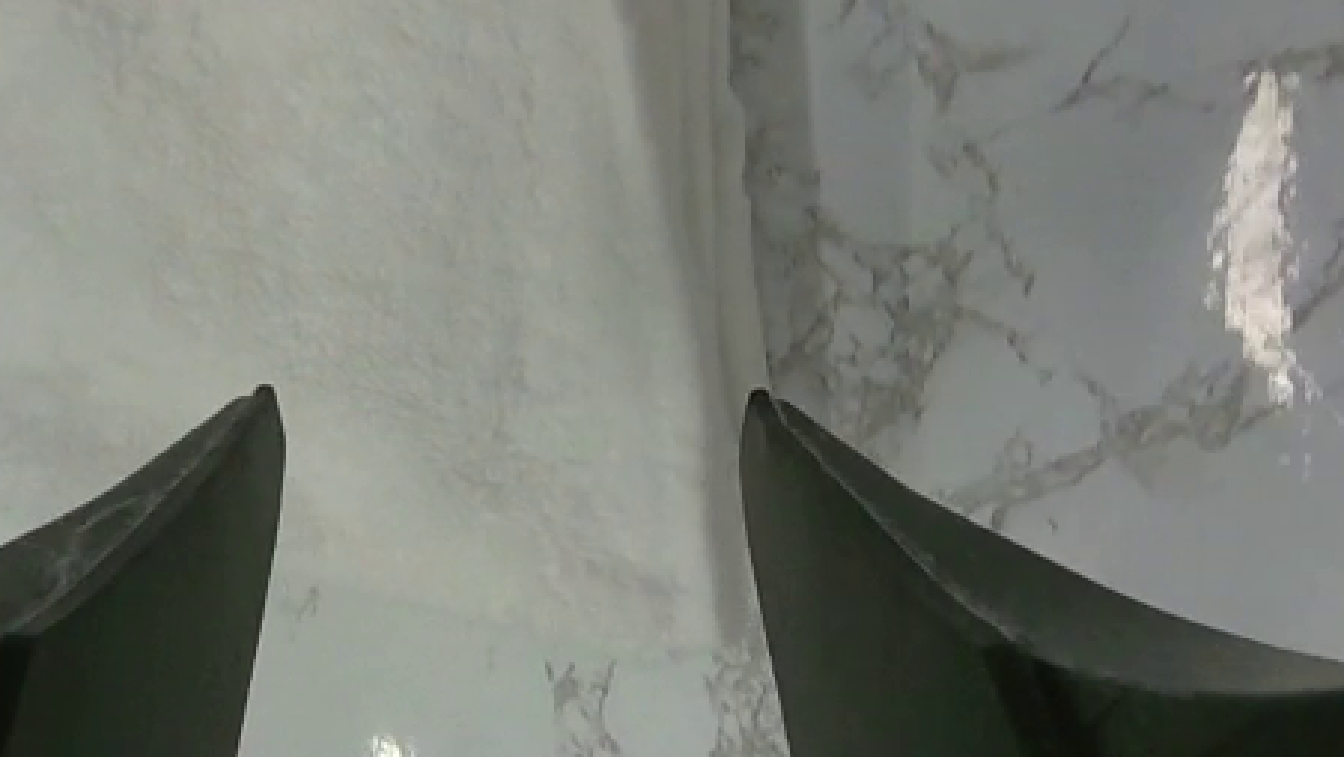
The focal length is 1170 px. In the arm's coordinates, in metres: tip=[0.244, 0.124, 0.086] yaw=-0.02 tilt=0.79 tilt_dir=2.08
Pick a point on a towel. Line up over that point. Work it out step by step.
Towel: pixel (147, 10)
Where the gripper would land: (653, 332)
Offset right in the image ≈ -0.106 m
Offset up in the image ≈ 0.054 m
Image right, in the arm's axes = (cos(yaw), sin(yaw)) = (cos(-0.02), sin(-0.02)) = (1.000, -0.020)
Image up, in the arm's axes = (-sin(yaw), cos(yaw)) = (0.020, 1.000)
Move = offset right * image right + offset up * image up = -0.106 * (1.000, -0.020) + 0.054 * (0.020, 1.000) = (-0.105, 0.056) m
New position = tip + move = (0.244, 0.124) + (-0.105, 0.056) = (0.139, 0.180) m
Distance to move = sqrt((-0.105)^2 + 0.056^2) = 0.119 m
Lined up to begin with (within 0.02 m)? 0.119 >= 0.02, so no
